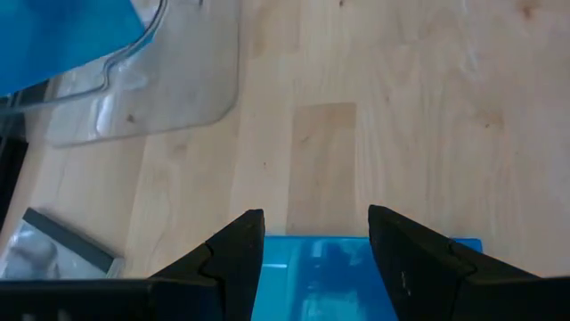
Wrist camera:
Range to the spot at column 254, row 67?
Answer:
Roughly 24.6 centimeters.
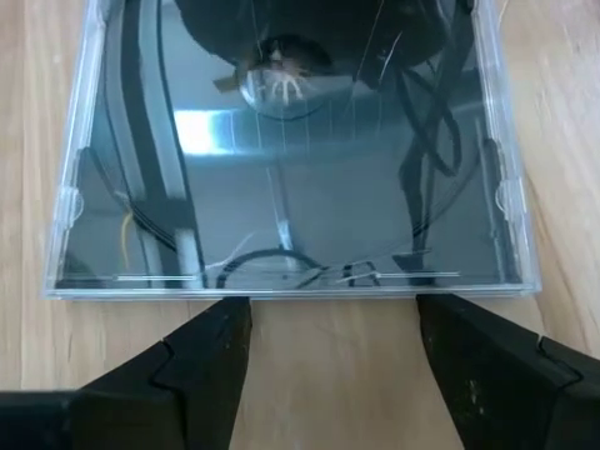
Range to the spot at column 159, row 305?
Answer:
Roughly 10.0 centimeters.
